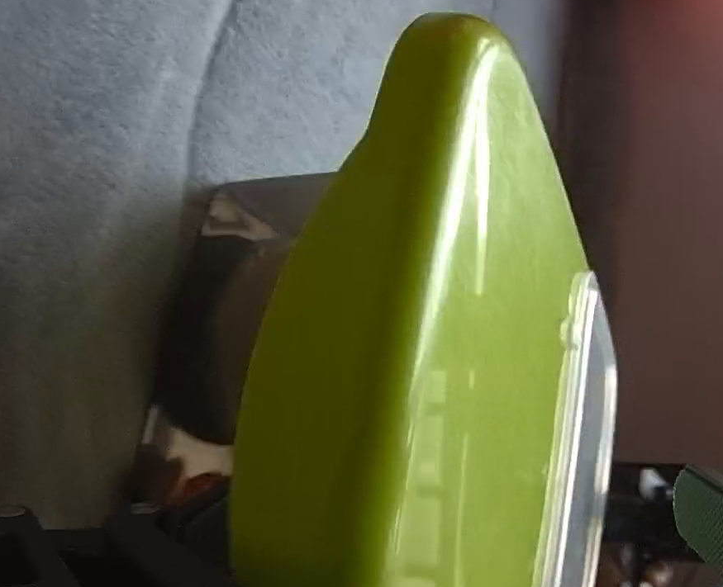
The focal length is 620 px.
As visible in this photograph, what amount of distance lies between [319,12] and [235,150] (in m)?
0.10

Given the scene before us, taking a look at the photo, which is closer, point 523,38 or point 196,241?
point 196,241

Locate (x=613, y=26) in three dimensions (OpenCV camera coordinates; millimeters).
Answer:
(355, -403, 788)

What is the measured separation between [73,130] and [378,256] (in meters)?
0.14

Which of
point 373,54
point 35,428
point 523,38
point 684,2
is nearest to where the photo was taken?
point 35,428

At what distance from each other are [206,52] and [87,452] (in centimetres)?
16.0

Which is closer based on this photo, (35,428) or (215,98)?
(35,428)

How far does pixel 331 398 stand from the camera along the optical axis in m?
0.09

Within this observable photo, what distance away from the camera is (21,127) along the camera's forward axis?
0.17m

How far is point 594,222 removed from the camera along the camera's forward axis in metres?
0.77

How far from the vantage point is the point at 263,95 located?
10.56 inches

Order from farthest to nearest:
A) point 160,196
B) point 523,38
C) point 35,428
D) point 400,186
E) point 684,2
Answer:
point 684,2 → point 523,38 → point 160,196 → point 35,428 → point 400,186

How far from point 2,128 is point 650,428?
31.03 inches

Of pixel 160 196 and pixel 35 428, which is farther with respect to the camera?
pixel 160 196

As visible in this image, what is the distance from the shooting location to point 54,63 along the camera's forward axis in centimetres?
17.1

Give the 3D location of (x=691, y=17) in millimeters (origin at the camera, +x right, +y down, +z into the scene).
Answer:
(469, -423, 746)

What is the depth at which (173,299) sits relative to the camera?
0.765 ft

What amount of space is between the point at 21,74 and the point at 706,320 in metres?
0.79

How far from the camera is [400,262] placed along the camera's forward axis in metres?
0.09

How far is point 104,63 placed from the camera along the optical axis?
0.19 m

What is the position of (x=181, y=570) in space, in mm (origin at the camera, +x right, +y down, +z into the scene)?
(-27, 39, 79)

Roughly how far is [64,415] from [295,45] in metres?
0.20

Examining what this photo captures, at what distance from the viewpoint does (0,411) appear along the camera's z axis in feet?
0.55
